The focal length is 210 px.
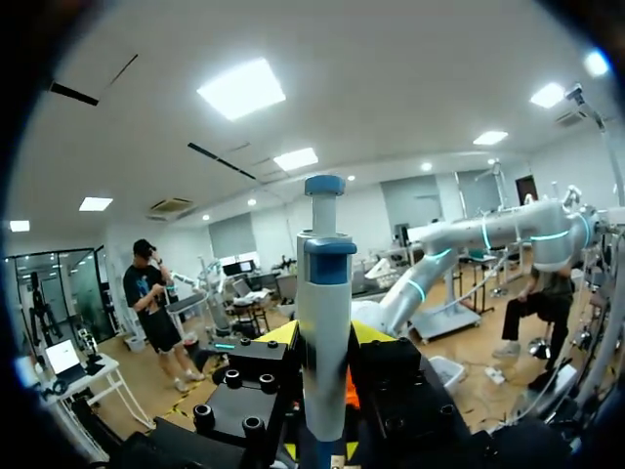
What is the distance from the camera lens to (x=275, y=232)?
553.6 cm

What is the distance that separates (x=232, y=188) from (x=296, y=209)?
2.133 m

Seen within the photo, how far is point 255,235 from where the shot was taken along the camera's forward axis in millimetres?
5583

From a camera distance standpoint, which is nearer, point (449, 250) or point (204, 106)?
point (449, 250)

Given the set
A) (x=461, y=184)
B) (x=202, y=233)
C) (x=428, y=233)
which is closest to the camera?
(x=428, y=233)

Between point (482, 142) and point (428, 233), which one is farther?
point (482, 142)

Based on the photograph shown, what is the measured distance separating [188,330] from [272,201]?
12.060 feet

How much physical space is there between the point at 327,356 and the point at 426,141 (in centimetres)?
385.6

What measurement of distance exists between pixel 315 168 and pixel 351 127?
1.428 metres

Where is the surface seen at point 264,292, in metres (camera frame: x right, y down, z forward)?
(-0.773, 0.635, 2.622)

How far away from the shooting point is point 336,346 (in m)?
0.083

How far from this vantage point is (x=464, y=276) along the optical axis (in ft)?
12.036

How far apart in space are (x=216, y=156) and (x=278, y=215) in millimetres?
3338

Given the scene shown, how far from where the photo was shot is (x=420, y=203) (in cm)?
516.8

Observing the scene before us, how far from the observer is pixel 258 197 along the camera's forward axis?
4.452m

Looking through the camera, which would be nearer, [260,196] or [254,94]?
[254,94]

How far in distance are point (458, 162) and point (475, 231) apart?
5.143 m

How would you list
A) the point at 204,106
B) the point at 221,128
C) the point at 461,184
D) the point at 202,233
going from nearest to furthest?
the point at 204,106 < the point at 221,128 < the point at 461,184 < the point at 202,233

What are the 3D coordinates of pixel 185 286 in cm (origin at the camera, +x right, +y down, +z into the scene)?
(-357.9, 109.7, 446.6)

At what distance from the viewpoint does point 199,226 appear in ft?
18.672

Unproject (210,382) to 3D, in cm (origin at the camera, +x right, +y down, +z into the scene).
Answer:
(-128.1, 157.5, 172.3)

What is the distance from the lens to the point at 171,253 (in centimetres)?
430.5

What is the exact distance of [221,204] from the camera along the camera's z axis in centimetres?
394.4
